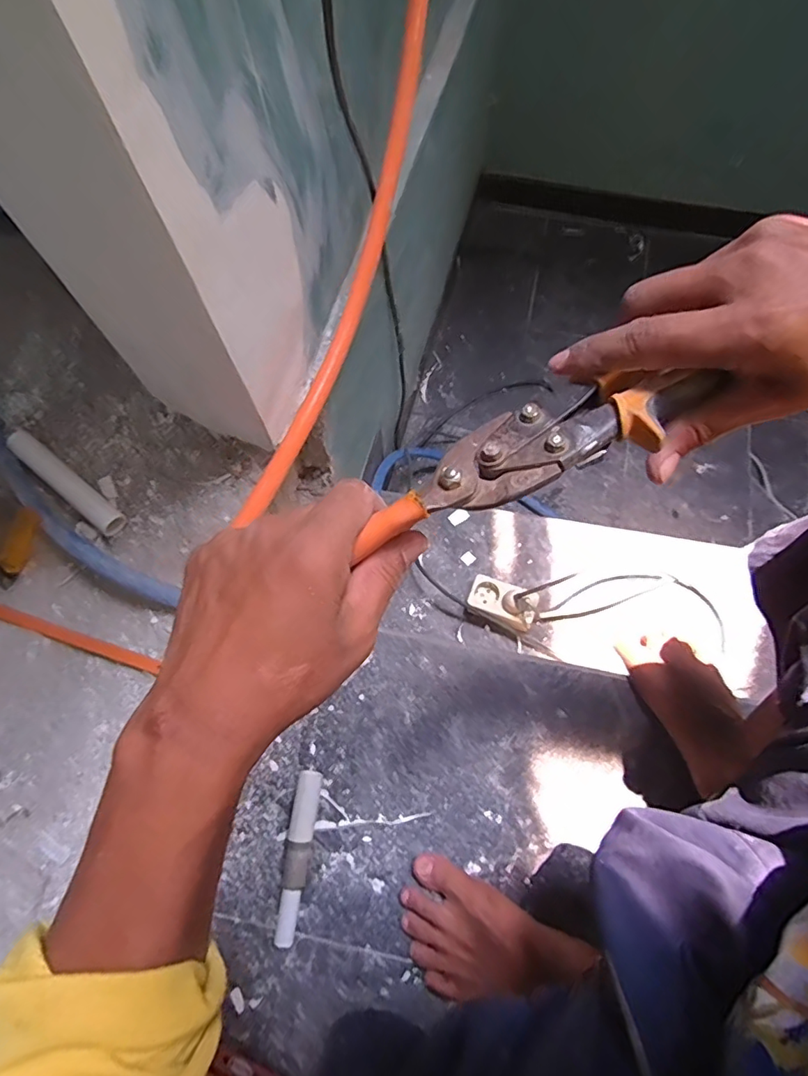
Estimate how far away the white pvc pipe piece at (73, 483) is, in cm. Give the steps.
Opposite edges: (11, 435), (121, 530)
True size ≈ 15.0 cm
Apparent size = √((121 - 11)² + (530 - 435)²) = 145 px
Focal length ≈ 520 px
Distance = focal length · true size / apparent size = 520 · 15.0 / 145 = 53.8 cm
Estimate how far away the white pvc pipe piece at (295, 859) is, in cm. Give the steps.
Opposite edges: (310, 770), (283, 949)
True size ≈ 19.4 cm
Apparent size = √((310 - 283)² + (949 - 770)²) = 181 px
Distance = focal length · true size / apparent size = 520 · 19.4 / 181 = 55.7 cm
